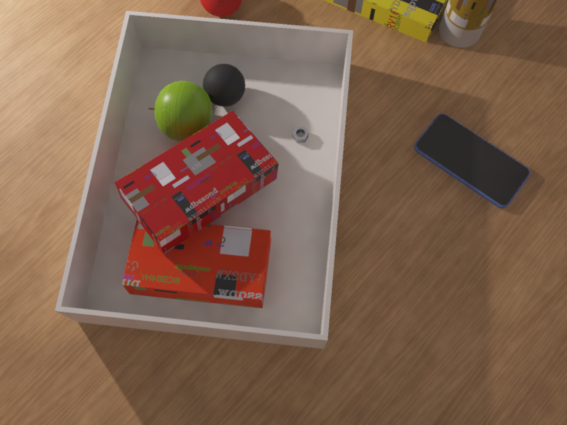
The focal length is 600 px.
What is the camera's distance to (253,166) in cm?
71.6

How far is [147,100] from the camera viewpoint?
0.825 m

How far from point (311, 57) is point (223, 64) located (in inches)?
5.10

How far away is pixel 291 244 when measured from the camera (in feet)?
2.473

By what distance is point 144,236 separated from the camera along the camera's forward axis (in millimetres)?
717

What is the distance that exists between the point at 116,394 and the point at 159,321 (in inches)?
4.74

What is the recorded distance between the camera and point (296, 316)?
0.723 metres

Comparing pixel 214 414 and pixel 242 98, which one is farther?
pixel 242 98

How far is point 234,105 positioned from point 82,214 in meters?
0.257

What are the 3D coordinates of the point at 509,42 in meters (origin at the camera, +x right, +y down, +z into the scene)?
(0.325, -0.243, 0.856)

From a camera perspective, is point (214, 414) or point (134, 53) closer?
point (214, 414)

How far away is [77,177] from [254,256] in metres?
0.271

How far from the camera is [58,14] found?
2.882 ft

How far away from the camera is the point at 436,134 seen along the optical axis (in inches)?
31.44

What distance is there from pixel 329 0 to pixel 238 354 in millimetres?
523

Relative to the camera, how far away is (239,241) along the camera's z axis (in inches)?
28.14

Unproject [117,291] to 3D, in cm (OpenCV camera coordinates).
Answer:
(-20.5, 9.7, 73.5)

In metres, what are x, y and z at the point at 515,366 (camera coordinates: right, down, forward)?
(0.274, 0.182, 0.705)

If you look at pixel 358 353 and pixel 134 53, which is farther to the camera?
pixel 134 53

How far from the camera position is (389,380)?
70.0 cm

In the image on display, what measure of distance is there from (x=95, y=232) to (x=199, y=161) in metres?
0.160
